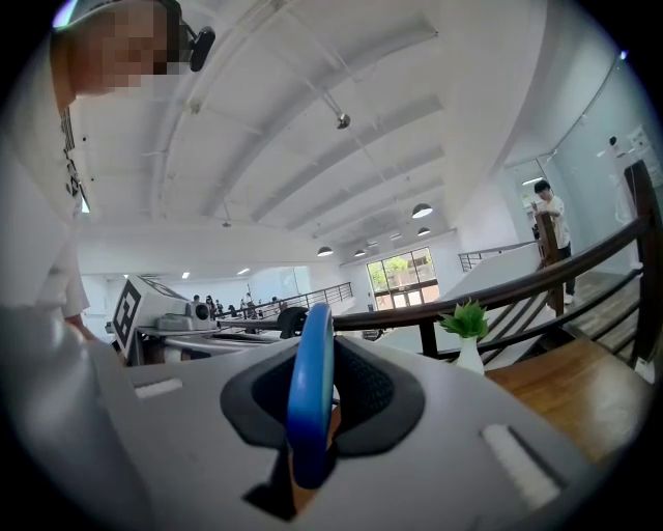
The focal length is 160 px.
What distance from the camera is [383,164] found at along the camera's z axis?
3547mm

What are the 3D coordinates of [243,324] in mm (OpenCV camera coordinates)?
(-830, 629, 1382)

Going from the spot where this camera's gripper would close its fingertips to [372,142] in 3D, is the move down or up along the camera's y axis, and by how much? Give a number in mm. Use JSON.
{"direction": "up", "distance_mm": 2464}

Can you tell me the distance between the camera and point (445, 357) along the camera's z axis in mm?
503

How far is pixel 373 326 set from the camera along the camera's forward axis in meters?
0.683

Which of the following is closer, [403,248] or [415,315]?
[415,315]

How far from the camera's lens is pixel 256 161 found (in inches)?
96.25

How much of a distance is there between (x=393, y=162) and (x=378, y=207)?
73.62 inches

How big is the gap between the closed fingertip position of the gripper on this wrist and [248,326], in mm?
1550

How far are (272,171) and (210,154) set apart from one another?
1.372m

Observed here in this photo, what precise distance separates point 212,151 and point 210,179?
0.759 metres

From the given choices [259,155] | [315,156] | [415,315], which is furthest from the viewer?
[315,156]

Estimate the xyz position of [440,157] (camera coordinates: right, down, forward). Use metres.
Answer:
(2.902, -2.660, 3.099)

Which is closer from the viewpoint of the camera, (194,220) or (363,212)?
(194,220)

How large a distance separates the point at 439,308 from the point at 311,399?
26.13 inches

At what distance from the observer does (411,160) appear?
3.470 meters

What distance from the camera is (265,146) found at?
2170 mm

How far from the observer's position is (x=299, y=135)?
7.893 feet

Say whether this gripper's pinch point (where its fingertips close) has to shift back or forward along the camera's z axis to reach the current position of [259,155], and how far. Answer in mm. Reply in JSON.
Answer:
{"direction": "forward", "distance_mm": 2189}

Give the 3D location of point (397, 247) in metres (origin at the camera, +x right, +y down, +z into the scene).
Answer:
(2.965, -0.560, 6.399)

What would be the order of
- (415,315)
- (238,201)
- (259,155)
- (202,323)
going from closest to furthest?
1. (202,323)
2. (415,315)
3. (259,155)
4. (238,201)

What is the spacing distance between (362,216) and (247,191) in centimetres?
384.7

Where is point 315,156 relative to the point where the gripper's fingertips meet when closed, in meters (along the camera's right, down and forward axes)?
(-0.267, -2.310, 2.927)

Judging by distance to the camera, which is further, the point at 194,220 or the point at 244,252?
the point at 244,252

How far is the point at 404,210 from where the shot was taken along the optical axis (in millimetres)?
5463

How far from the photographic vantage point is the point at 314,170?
11.160 feet

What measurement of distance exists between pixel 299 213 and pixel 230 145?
3.154 m
